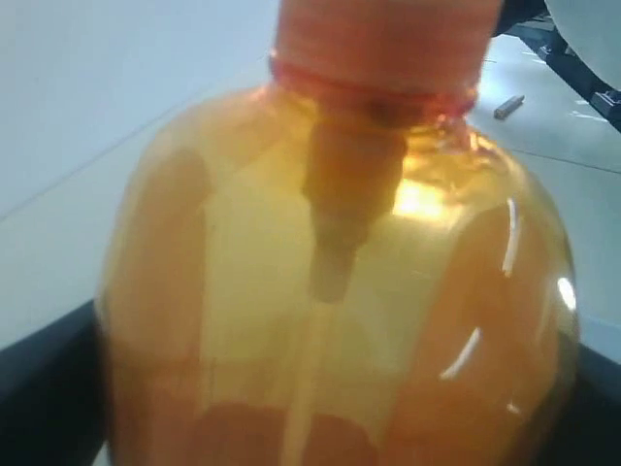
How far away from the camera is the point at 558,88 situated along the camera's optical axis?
1.086 meters

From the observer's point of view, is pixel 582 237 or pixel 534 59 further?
pixel 534 59

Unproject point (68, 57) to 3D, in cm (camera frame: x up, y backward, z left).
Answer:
(12.9, -40.4, 20.1)

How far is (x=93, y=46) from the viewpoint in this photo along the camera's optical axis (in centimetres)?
43.0

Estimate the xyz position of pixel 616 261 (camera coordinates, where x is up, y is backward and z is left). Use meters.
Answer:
(-0.048, -0.459, -0.293)

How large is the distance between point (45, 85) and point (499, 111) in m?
0.704

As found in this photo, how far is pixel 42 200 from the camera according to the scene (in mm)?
403

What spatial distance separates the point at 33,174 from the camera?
39.5 cm

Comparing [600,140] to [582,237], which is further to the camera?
[600,140]

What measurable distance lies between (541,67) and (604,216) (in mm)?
885

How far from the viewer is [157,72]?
21.59 inches

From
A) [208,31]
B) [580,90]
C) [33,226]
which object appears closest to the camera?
[33,226]

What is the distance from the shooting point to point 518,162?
25.32 inches

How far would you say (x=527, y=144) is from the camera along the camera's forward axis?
723mm

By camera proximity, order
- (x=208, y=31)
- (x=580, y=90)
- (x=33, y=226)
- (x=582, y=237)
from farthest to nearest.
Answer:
(x=580, y=90), (x=208, y=31), (x=582, y=237), (x=33, y=226)

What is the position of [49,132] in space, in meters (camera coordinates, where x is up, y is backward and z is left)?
(0.066, -0.402, 0.215)

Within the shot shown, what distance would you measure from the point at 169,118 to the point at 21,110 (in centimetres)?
22.5

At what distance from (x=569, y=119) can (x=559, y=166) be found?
278 mm

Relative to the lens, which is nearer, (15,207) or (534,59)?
(15,207)

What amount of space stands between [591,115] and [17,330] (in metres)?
0.989

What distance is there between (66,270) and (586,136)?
80.1 centimetres

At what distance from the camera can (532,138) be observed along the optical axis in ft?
2.474

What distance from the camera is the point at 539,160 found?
66.3 cm
